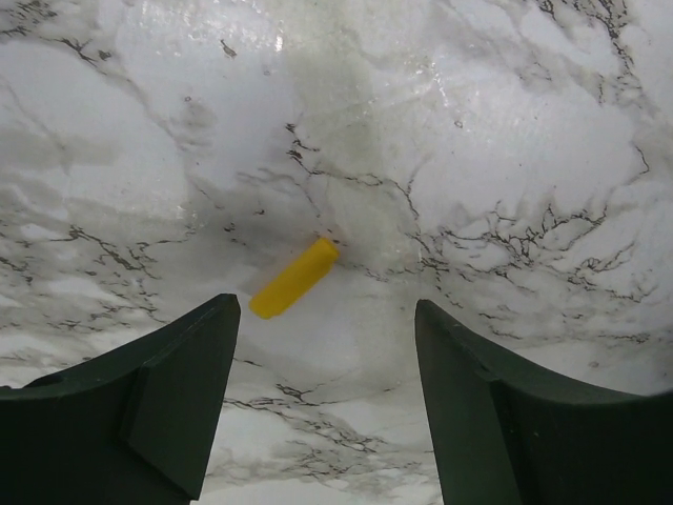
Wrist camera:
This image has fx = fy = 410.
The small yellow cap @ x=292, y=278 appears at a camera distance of 0.174 meters.
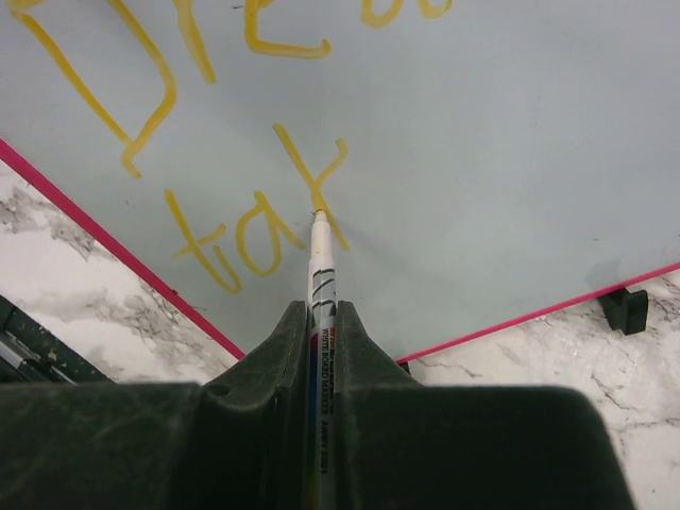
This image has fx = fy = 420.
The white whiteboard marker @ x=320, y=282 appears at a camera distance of 0.147 meters.
